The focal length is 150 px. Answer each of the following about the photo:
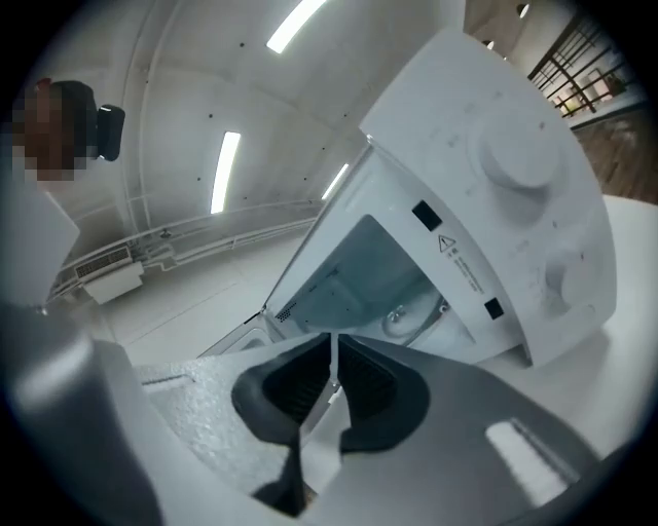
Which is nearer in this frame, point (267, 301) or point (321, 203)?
point (267, 301)

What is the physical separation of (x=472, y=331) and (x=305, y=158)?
391.1 centimetres

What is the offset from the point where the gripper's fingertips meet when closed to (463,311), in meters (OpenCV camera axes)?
(0.119, -0.008, 0.002)

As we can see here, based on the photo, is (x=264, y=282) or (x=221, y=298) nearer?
(x=221, y=298)

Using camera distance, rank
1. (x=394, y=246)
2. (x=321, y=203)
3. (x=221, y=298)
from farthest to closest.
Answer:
(x=321, y=203) → (x=221, y=298) → (x=394, y=246)

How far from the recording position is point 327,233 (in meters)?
0.144

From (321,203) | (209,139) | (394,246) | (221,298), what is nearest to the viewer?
(394,246)

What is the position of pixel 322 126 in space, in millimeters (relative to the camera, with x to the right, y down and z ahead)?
(-244, -2816, 2688)

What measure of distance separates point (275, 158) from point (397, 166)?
3.411m

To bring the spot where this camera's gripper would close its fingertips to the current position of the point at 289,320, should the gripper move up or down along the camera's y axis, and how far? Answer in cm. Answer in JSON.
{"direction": "down", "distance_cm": 7.1}

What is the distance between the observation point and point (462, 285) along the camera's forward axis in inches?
4.04

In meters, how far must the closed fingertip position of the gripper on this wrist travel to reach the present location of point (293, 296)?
0.129

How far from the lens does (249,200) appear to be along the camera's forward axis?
9.747ft

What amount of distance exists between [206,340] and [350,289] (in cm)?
251.4

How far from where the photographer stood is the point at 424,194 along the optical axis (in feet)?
0.299

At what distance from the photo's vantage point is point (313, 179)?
3.828 metres

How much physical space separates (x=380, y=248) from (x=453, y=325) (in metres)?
0.252

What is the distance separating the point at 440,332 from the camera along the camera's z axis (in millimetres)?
177

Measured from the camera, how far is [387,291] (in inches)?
16.22

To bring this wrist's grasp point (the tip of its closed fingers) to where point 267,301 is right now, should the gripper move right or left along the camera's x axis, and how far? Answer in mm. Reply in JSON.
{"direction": "left", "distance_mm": 114}

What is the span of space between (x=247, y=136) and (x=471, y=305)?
3.042 m

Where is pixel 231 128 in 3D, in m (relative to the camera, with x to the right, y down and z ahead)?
(-1.473, -1.899, 1.604)

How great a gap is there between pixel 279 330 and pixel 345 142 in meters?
4.495

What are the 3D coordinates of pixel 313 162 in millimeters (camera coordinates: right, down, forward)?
(-501, -2350, 3378)

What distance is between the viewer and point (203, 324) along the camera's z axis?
1827 millimetres

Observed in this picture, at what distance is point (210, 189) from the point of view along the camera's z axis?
2101 mm
